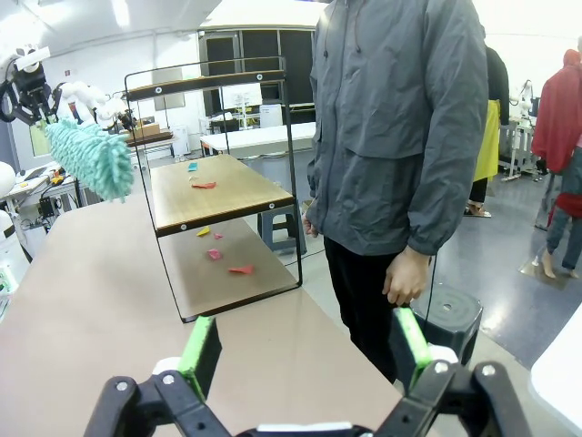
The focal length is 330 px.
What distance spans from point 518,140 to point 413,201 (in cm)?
448.4

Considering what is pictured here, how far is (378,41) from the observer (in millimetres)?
504

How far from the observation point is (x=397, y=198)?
600 millimetres

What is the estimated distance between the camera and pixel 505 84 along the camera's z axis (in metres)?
2.15

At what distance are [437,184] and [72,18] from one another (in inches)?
188.79

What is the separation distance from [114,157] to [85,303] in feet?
0.98

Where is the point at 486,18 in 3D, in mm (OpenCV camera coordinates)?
(3429, -3659, 4151)

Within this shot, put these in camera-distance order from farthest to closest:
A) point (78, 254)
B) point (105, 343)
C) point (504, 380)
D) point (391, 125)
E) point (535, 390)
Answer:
point (78, 254)
point (391, 125)
point (105, 343)
point (535, 390)
point (504, 380)

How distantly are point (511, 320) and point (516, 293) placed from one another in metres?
0.28

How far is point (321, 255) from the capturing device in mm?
2406

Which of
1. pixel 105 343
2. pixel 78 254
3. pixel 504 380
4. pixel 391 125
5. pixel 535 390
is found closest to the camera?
pixel 504 380

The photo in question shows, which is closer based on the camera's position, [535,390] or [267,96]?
[535,390]

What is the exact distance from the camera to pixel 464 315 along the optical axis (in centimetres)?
105.0

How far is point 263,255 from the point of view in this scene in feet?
2.18

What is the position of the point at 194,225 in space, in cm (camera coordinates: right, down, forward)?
(-13.2, -0.3, 43.3)

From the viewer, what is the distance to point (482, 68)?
0.42 m

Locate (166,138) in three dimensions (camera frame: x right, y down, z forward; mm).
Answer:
(-924, -660, 2254)

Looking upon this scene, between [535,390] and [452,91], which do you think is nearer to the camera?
[535,390]

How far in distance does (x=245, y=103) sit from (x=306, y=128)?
11.373ft

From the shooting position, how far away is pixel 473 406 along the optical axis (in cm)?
8.2

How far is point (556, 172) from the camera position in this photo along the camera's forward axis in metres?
1.48

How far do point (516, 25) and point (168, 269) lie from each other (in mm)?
6194

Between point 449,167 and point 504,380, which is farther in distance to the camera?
point 449,167
